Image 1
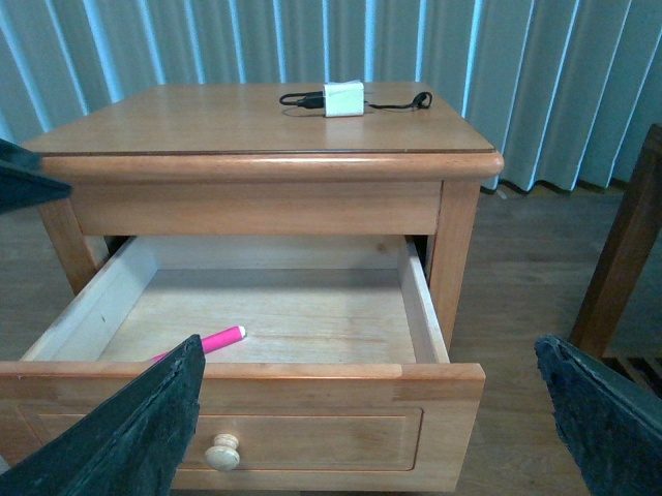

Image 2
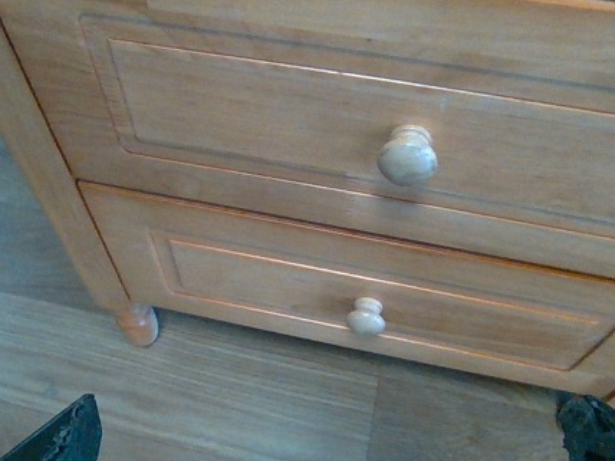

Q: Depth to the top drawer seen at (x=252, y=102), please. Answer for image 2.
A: 25.8 cm.
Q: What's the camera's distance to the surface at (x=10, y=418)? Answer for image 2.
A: 50.1 cm.
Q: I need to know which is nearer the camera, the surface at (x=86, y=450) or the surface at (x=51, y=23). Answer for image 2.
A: The surface at (x=86, y=450).
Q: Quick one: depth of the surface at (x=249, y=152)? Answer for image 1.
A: 38.5 cm.
